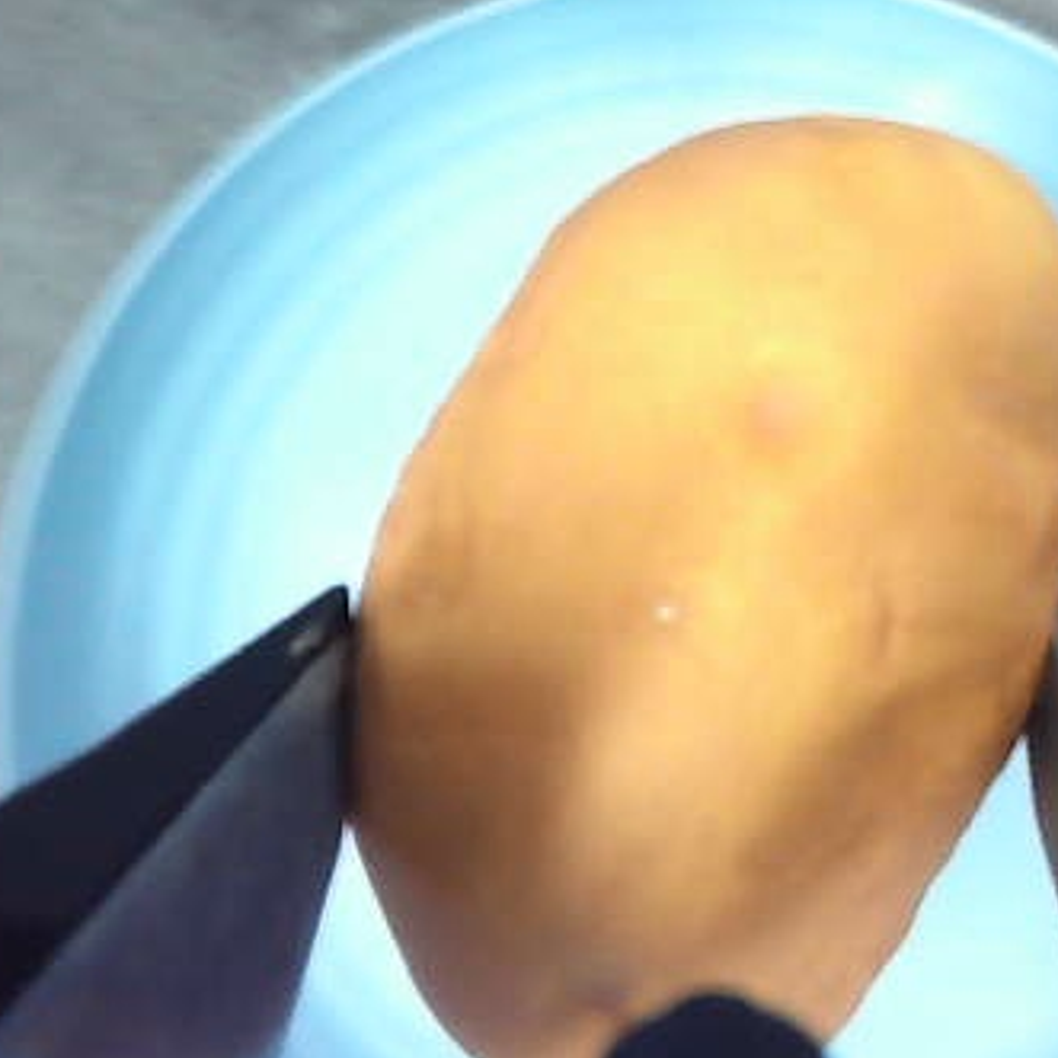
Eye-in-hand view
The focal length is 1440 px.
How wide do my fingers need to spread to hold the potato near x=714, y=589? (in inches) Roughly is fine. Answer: About 2 inches
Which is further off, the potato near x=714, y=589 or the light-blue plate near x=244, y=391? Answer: The light-blue plate
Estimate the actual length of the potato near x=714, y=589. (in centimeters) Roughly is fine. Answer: About 8 centimeters
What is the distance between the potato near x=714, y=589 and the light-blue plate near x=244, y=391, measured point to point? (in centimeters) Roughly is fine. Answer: About 15 centimeters
